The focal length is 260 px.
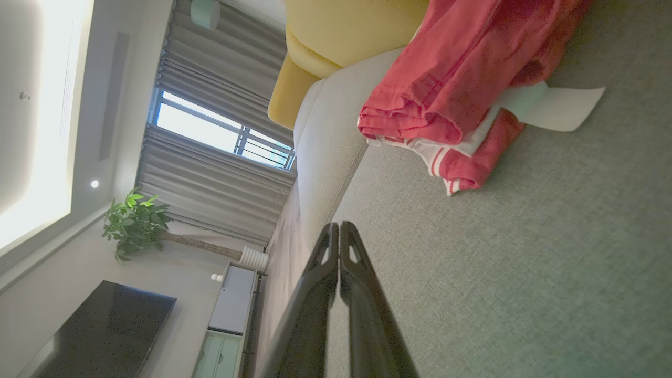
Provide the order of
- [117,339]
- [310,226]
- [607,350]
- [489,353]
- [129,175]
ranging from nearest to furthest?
[607,350] → [489,353] → [310,226] → [117,339] → [129,175]

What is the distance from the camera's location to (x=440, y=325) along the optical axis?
15.9 centimetres

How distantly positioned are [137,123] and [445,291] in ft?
13.575

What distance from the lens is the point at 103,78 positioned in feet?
8.535

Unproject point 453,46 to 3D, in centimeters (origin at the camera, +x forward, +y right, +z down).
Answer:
(13.7, 6.3, -8.8)

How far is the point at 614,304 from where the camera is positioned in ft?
0.309

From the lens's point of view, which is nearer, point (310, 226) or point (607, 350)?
point (607, 350)

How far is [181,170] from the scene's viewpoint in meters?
3.572

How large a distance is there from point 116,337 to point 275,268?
1.468 metres

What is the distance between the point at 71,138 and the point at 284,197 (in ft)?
7.927

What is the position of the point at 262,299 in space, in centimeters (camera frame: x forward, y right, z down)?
(292.7, -83.8, 102.0)

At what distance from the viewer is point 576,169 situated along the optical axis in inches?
4.74

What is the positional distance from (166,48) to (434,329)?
4026 mm

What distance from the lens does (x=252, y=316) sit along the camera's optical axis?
3.080 m

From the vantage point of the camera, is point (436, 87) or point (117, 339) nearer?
point (436, 87)

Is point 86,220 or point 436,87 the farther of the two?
point 86,220

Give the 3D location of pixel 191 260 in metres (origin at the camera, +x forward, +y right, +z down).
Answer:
(3.311, -1.867, 0.657)

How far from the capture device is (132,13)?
2.598m

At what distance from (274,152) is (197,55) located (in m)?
1.469

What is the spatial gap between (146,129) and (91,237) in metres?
1.474

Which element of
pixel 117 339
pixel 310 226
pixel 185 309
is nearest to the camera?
pixel 310 226

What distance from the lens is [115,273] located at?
105.43 inches

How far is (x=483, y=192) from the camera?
0.537ft
